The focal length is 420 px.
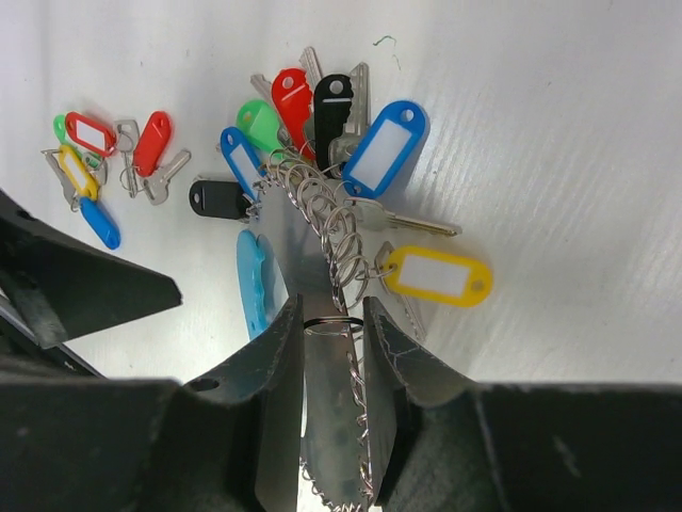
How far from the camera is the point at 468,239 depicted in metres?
0.18

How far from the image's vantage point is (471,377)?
19.7cm

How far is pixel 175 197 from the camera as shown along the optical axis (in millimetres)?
273

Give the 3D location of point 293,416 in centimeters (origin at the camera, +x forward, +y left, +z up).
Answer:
(10.2, 1.2, -3.9)

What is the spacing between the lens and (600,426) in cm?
3.1

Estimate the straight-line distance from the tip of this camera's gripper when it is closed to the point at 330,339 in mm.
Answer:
15

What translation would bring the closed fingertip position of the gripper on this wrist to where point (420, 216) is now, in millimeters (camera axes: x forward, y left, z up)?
(43, -39, 36)

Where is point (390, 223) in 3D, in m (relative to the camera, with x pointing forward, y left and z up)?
(0.196, -0.023, 0.016)

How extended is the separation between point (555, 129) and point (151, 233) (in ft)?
0.84

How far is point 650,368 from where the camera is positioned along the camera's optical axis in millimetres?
160

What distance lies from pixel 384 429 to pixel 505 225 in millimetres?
118

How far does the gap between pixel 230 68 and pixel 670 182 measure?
21.1 centimetres

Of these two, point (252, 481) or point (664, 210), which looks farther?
point (664, 210)

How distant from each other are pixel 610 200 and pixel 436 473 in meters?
0.14

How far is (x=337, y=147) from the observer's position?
0.20 m

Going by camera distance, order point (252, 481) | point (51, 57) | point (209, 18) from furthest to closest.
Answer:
1. point (51, 57)
2. point (209, 18)
3. point (252, 481)

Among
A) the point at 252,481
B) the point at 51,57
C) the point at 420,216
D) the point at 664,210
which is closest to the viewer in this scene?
the point at 252,481

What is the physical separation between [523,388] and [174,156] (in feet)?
0.90

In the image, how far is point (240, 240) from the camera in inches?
9.31

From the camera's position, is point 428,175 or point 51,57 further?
point 51,57

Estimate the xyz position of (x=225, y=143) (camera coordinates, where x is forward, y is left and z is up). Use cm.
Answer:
(23.1, 6.4, 6.3)

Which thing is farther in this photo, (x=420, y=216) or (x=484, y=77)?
(x=420, y=216)

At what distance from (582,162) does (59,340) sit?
0.25m

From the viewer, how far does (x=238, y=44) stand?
223 mm

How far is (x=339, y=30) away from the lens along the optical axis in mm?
193

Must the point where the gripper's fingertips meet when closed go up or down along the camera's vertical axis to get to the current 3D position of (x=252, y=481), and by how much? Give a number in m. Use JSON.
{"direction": "down", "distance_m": 0.018}

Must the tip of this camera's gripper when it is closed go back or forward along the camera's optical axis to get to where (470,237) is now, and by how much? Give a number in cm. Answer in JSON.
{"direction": "forward", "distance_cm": 3.4}
